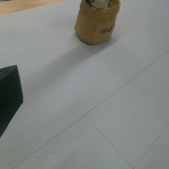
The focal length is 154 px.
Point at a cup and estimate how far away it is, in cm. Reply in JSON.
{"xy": [97, 21], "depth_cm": 28.3}
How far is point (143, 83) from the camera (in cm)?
28.1
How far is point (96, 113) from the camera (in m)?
0.229
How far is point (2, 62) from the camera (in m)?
0.260
